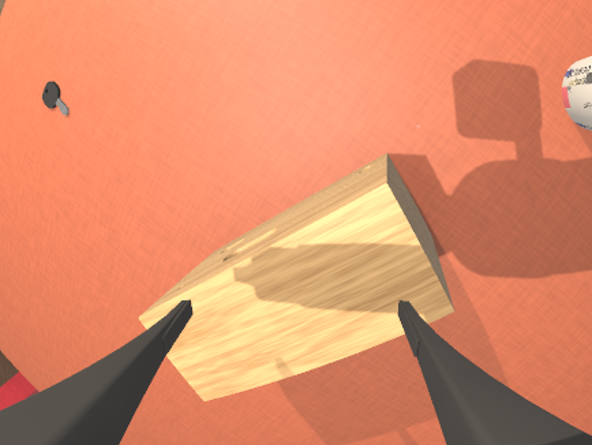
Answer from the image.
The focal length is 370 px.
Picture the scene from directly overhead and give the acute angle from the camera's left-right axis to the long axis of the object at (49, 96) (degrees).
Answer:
39
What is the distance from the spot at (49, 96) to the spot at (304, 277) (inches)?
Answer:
11.2
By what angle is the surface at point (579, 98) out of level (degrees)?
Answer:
87
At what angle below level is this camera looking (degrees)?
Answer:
68
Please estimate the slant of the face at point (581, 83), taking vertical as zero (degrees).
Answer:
2
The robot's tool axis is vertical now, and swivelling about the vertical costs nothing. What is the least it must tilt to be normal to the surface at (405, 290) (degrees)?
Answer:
0
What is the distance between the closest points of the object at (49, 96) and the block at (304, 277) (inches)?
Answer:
7.0
